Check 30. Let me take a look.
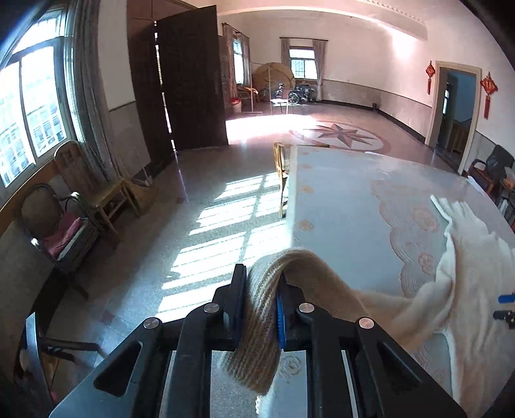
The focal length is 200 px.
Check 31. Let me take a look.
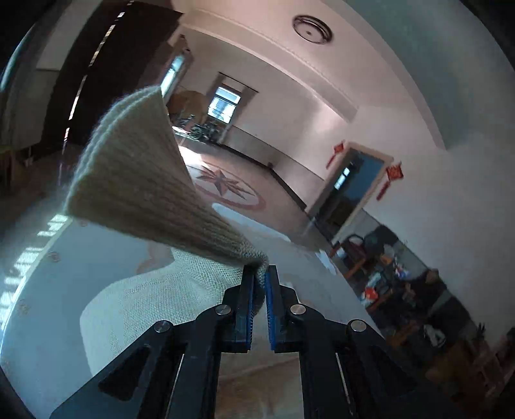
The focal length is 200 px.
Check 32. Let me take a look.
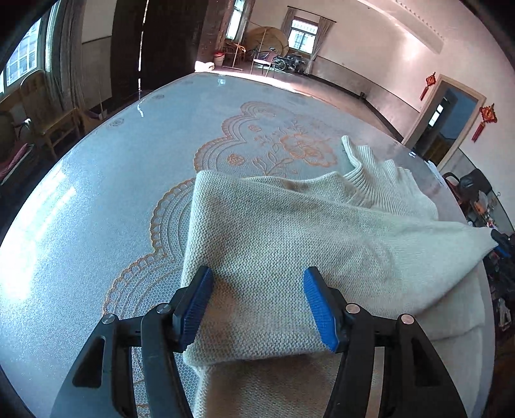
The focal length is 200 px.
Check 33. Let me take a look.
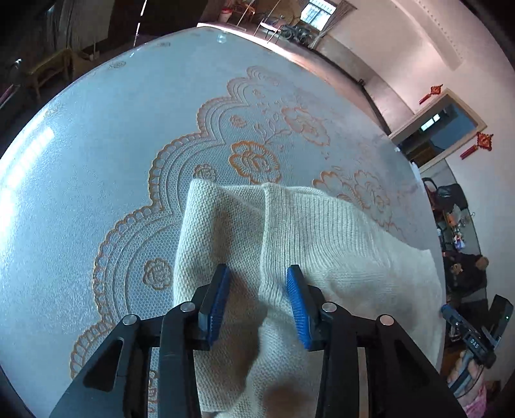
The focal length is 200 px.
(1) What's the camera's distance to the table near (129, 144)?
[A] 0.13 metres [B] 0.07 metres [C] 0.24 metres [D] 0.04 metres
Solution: [A] 0.13 metres
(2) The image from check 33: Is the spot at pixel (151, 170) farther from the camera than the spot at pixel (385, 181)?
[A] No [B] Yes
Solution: [A] No
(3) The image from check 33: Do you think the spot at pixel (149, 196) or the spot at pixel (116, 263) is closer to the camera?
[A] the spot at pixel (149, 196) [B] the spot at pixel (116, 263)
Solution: [B] the spot at pixel (116, 263)
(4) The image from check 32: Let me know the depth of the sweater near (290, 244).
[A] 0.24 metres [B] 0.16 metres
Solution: [B] 0.16 metres
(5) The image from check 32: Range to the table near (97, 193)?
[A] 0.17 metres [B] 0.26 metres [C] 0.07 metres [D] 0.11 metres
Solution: [A] 0.17 metres
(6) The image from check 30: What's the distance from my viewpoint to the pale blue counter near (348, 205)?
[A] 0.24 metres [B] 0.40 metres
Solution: [B] 0.40 metres
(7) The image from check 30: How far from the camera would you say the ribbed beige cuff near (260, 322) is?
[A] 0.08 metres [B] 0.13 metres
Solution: [A] 0.08 metres
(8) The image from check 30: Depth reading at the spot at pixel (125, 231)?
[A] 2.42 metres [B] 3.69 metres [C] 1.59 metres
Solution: [C] 1.59 metres
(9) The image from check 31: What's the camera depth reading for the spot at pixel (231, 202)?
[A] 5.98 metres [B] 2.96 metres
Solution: [B] 2.96 metres
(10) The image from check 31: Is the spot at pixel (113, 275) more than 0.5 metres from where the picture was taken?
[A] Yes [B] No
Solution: [B] No
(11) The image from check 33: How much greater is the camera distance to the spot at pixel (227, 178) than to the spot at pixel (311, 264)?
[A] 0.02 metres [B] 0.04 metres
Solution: [B] 0.04 metres
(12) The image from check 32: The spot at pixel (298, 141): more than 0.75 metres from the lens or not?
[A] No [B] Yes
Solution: [A] No
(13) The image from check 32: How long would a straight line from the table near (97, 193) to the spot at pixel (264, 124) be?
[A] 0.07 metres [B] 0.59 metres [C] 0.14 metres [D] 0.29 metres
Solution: [D] 0.29 metres
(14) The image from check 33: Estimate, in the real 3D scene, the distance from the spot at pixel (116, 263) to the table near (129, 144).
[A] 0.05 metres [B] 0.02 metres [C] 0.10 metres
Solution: [C] 0.10 metres
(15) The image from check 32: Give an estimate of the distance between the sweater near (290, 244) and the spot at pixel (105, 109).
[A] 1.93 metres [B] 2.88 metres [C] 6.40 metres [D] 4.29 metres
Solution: [B] 2.88 metres
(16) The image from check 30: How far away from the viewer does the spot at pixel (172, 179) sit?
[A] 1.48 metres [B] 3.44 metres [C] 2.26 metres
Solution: [C] 2.26 metres
